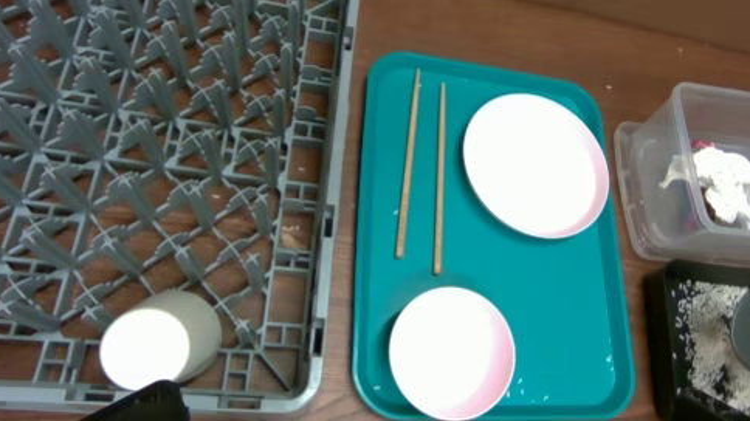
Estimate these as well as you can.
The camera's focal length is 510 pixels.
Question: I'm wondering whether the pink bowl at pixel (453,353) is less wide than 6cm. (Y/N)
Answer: N.

